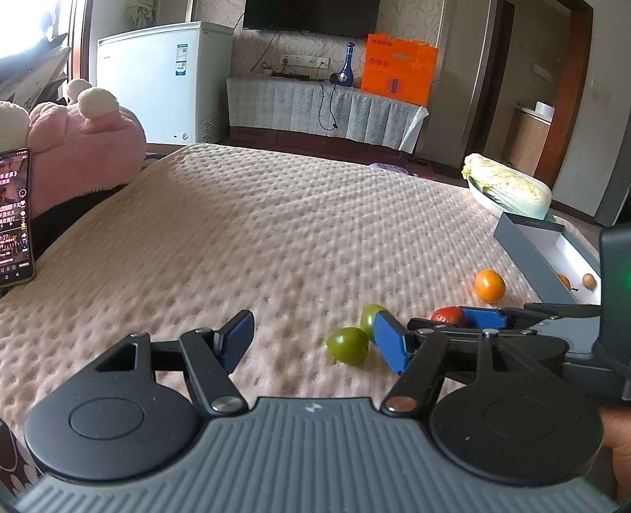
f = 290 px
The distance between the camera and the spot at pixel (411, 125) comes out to 1.59 m.
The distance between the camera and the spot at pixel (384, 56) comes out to 1.39 m.
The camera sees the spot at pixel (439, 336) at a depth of 0.10 m.
